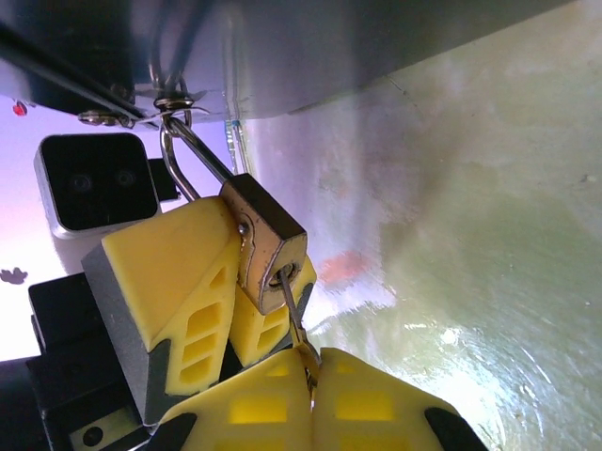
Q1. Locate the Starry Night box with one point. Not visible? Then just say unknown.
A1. unknown

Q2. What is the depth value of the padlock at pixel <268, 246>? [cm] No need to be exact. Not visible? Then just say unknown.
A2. approximately 9 cm

